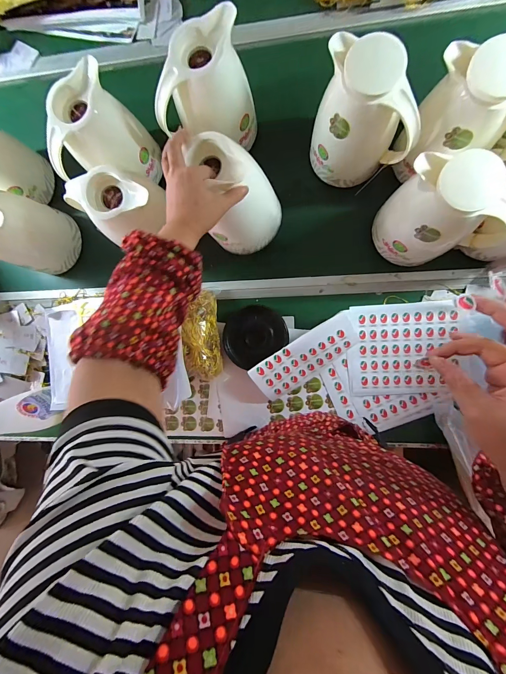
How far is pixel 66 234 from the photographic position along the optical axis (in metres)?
0.627

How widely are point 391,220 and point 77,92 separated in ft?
1.867

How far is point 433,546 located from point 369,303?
0.462 meters

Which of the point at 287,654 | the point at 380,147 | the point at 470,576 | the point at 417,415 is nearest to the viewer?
the point at 287,654

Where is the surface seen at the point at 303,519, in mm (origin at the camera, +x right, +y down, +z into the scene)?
(41, 147, 234)

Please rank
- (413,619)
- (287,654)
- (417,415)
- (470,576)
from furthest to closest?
(417,415) → (470,576) → (413,619) → (287,654)

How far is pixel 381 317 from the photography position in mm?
616

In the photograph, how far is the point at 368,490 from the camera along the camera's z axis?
0.902ft

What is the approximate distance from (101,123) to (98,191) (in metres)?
0.120

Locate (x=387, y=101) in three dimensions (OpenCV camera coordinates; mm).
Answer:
(195, -344, 424)

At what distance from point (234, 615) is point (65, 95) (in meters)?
0.695

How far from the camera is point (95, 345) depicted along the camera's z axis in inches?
11.77

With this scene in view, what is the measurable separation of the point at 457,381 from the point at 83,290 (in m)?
0.722

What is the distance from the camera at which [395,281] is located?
0.613m

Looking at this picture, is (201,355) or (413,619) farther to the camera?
(201,355)

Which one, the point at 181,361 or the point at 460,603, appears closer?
the point at 460,603

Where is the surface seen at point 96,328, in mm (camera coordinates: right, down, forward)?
(-160, -9, 298)

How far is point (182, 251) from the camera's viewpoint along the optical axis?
14.62 inches

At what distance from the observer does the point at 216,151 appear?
0.440 meters

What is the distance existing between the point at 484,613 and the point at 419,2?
93.3 centimetres

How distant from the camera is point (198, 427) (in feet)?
2.160

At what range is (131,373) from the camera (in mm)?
307
